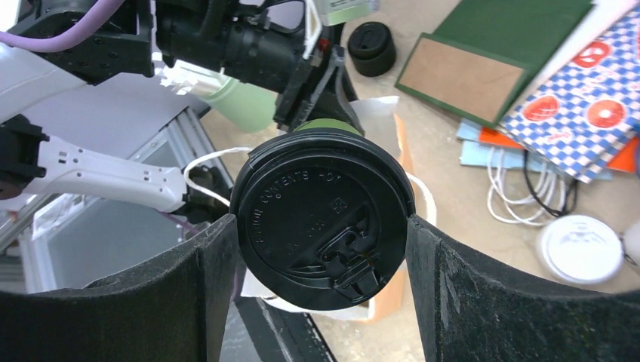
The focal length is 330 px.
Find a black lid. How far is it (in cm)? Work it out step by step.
Pixel: (323, 207)
Edges: (299, 306), (340, 130)
Size in pixels = sqrt((340 - 299)^2 + (306 - 130)^2) = 181 px
Physical size: about 8.4 cm
Depth = focal length * physical size / size in pixels = 330 * 8.4 / 181 = 15.3 cm
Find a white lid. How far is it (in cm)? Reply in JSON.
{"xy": [579, 243], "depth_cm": 42.9}
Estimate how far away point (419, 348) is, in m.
0.497
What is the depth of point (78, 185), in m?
0.415
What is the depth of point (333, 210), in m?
0.144
